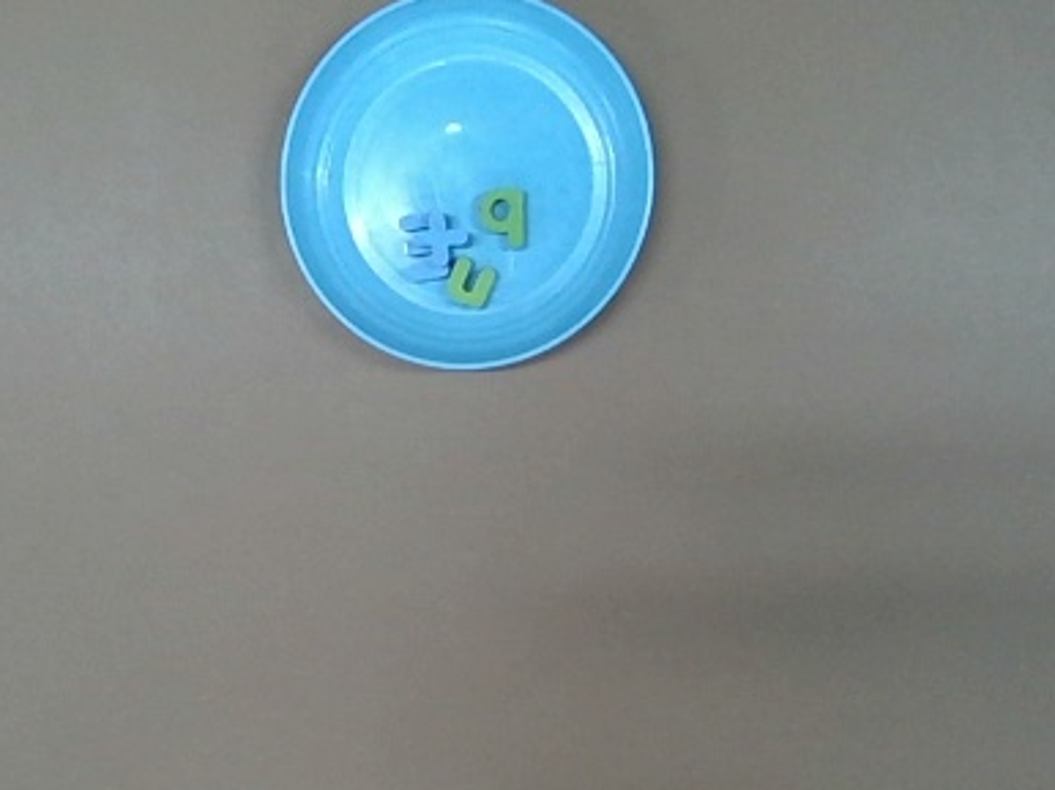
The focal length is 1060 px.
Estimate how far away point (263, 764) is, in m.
0.65
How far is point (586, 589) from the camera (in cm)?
61.7
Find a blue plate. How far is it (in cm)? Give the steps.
Pixel: (466, 168)
Edges: (282, 177), (651, 177)
Apparent size = 651 - 282 = 369 px
Real size ≈ 19.8 cm
Distance from the camera = focal length · real size / apparent size = 1060 · 19.8 / 369 = 56.9 cm
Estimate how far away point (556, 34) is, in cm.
55.5
